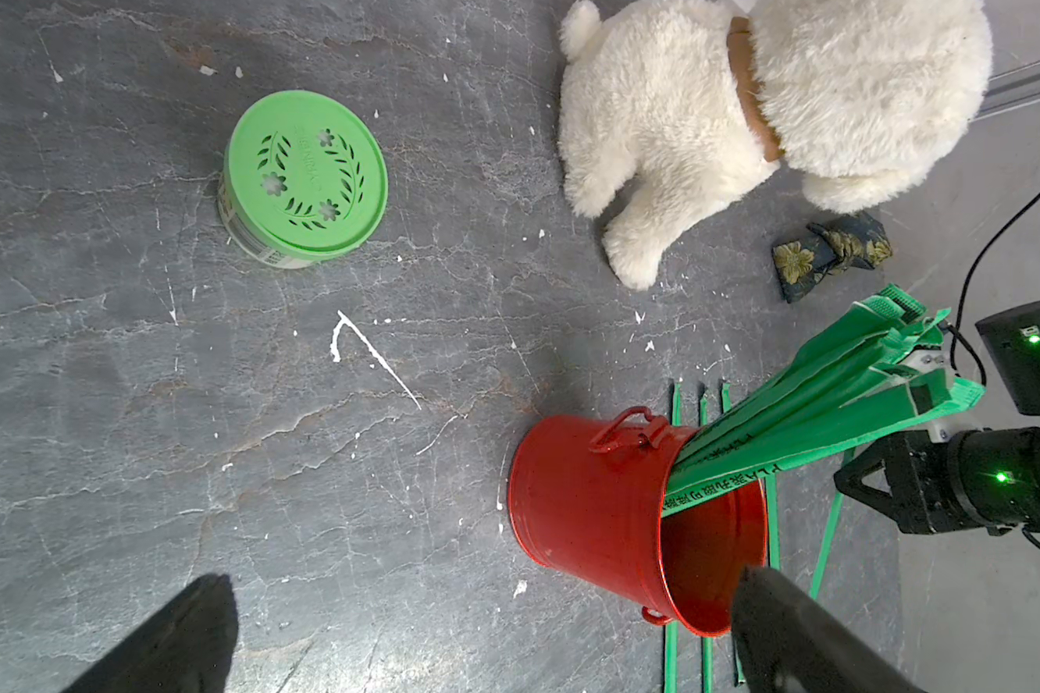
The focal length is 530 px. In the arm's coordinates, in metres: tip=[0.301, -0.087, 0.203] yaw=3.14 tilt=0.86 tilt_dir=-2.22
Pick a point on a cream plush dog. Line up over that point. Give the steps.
Cream plush dog: at (860, 50)
Spot straight below the gripper: (259, 491)
Offset right in the image ≈ 0.229 m
Offset up in the image ≈ 0.197 m
Image right, in the arm's axes = (cos(yaw), sin(yaw)) = (cos(3.14), sin(3.14)) = (-1.000, 0.002)
Image up, in the arm's axes = (-sin(yaw), cos(yaw)) = (-0.002, -1.000)
Move = offset right × image right + offset up × image up = 0.229 × (-1.000, 0.002) + 0.197 × (-0.002, -1.000) = (-0.229, -0.197) m
Target = tip + move = (0.301, -0.087) + (-0.229, -0.197) = (0.072, -0.284) m
Distance to move = √((-0.229)² + (-0.197)²) = 0.302 m
Lined up before moving (within 0.02 m)? 0.302 ≥ 0.02, so no
